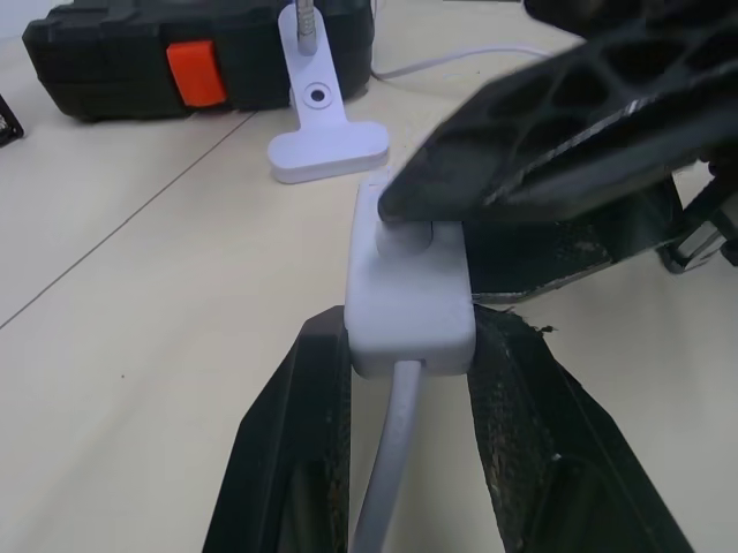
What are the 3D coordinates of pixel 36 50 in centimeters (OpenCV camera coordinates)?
(-22.0, -15.1, 29.6)

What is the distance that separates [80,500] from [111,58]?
27.7 cm

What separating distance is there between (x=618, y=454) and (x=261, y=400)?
0.172ft

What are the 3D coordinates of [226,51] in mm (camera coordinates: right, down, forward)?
(-94, -150, 297)

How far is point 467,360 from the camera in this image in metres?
0.085

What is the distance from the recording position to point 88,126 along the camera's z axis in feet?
1.122

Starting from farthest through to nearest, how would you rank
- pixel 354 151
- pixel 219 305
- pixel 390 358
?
pixel 354 151 > pixel 219 305 > pixel 390 358

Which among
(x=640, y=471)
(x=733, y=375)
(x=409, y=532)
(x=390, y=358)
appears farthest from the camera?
(x=733, y=375)

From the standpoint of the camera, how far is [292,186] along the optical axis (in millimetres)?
270

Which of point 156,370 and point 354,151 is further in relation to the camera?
point 354,151

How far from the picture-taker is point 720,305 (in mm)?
182

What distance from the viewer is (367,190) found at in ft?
0.346

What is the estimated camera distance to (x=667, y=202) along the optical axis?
119mm

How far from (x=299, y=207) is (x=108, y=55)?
0.177 metres

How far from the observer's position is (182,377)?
17.6 centimetres

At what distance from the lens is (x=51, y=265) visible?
0.761 ft

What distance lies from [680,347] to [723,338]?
0.018 m

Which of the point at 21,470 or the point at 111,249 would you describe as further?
the point at 111,249

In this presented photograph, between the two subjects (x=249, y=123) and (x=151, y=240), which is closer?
(x=151, y=240)

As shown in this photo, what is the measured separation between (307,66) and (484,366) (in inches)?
10.01

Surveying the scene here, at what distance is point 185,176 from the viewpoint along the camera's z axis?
0.928 ft

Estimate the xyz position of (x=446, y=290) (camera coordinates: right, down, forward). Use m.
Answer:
(0.015, 0.002, 0.086)
